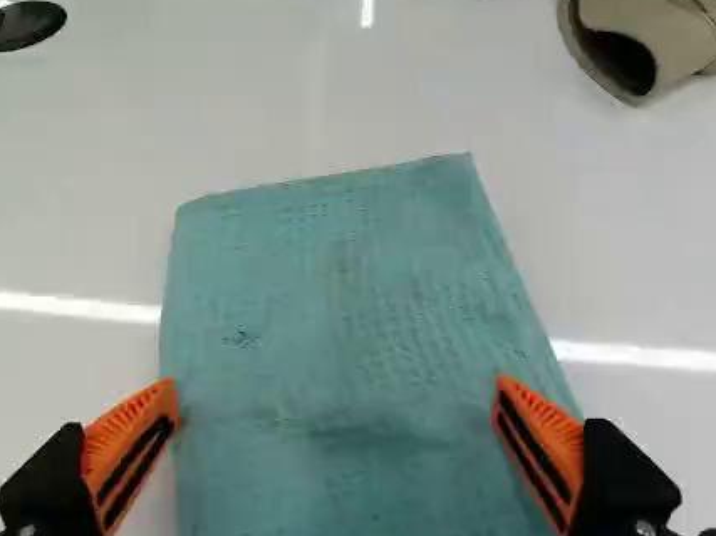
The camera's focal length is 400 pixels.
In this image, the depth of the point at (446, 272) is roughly 21.5 cm.
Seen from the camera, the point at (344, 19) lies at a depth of 39.0 cm.
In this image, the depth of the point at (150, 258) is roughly 23.5 cm.
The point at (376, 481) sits 16.0 cm from the camera.
